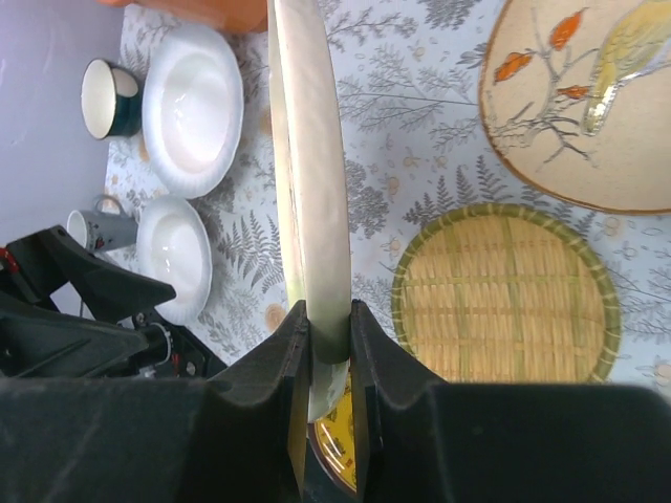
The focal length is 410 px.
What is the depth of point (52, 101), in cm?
65.1
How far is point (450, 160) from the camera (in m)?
0.36
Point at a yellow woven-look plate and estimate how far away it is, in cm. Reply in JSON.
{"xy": [504, 298], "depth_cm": 33.6}
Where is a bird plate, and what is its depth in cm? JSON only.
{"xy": [577, 73], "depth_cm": 28.9}
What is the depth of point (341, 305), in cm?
11.8
